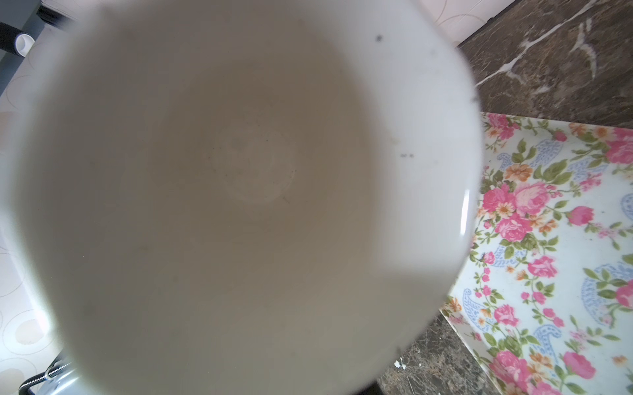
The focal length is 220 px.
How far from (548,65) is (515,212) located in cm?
16.2

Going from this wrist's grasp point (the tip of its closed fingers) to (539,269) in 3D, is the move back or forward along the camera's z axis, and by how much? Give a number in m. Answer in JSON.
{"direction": "forward", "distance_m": 0.104}

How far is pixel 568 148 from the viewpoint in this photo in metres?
0.21

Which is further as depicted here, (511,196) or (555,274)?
(511,196)

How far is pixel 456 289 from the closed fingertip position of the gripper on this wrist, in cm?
24.1

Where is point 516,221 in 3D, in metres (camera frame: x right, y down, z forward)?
(0.204, 0.025, 0.226)

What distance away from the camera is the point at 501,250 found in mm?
230

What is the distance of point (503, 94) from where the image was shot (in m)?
0.28

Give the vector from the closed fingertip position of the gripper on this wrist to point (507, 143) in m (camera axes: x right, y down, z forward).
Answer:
(0.224, -0.108, 0.165)

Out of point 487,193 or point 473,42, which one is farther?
point 473,42

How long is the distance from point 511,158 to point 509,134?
30 mm

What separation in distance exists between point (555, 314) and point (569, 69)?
8.95 inches

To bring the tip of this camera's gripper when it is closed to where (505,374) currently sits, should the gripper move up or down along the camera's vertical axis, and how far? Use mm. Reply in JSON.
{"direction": "down", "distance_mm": 99}

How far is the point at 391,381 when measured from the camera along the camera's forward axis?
1.011 ft

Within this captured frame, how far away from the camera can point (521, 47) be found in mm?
282

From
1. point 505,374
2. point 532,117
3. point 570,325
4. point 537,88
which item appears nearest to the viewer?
point 570,325

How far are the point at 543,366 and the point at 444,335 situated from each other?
9.2cm

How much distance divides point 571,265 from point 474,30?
389 millimetres

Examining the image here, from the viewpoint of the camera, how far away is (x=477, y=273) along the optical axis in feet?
0.81

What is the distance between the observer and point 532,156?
0.755 feet

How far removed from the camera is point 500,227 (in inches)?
9.33

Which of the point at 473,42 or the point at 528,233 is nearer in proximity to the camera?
the point at 528,233

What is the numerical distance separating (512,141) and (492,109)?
0.06 metres

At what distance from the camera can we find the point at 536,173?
22.2cm

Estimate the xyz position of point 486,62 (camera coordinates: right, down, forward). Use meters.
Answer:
(0.249, -0.183, 0.323)

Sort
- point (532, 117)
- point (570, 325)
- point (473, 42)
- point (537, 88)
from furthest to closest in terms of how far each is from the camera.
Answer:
point (473, 42)
point (537, 88)
point (532, 117)
point (570, 325)

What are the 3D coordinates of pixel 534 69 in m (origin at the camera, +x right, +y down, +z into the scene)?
(0.256, -0.138, 0.259)
